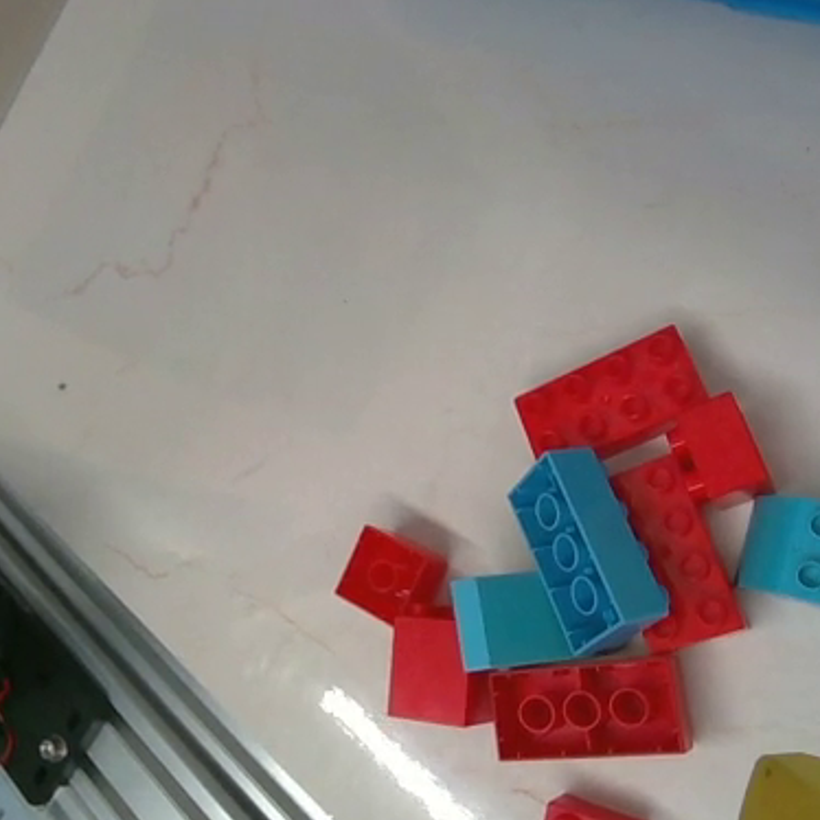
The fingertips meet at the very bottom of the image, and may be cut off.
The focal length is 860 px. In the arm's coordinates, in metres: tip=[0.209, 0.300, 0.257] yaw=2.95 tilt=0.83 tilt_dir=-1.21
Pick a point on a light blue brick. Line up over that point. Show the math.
Light blue brick: at (595, 568)
Spot straight below the gripper: (668, 706)
Error right in the image ≈ -0.017 m
Error up in the image ≈ 0.046 m
Image right, in the arm's axes = (cos(yaw), sin(yaw)) = (cos(2.95), sin(2.95)) = (-0.982, 0.190)
Image up, in the arm's axes = (-sin(yaw), cos(yaw)) = (-0.190, -0.982)
Move = error right × image right + error up × image up = -0.017 × (-0.982, 0.190) + 0.046 × (-0.190, -0.982) = (0.008, -0.048) m
Target = tip + move = (0.209, 0.300) + (0.008, -0.048) = (0.217, 0.252) m
Length of the move = √(0.008² + (-0.048)²) = 0.049 m
Lined up already (within 0.02 m)? 0.049 ≥ 0.02, so no
